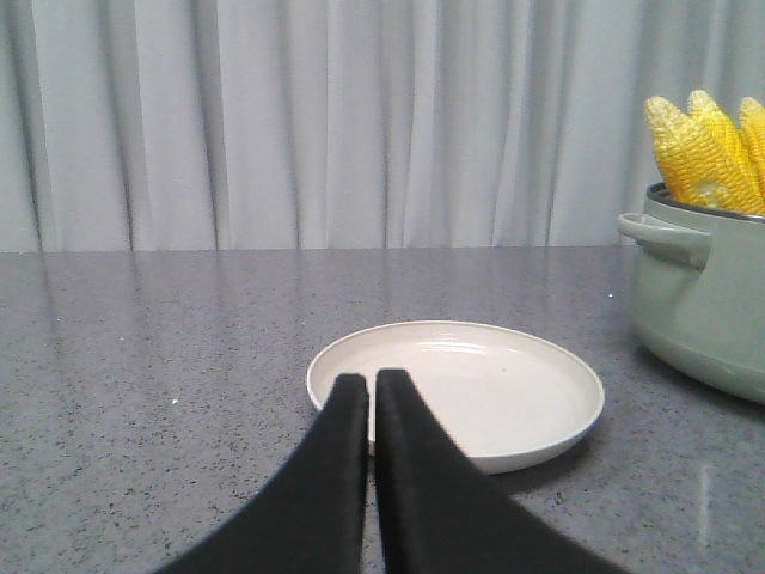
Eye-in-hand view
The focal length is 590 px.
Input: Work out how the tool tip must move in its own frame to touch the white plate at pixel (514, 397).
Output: right: 10.5 centimetres, down: 17.0 centimetres and forward: 24.7 centimetres
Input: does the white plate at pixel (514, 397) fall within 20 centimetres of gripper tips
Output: no
